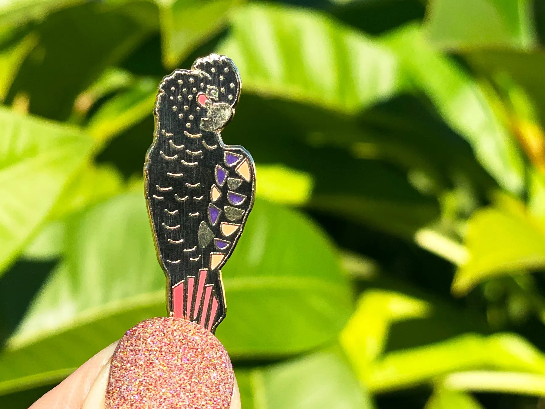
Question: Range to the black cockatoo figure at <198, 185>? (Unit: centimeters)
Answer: That's 12 centimeters.

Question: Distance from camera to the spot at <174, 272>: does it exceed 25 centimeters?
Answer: no

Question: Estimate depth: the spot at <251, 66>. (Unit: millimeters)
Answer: Depth: 172 millimeters.

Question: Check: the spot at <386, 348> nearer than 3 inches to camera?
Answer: no

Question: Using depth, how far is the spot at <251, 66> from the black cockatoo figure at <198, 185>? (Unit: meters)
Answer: Close to 0.05 meters.

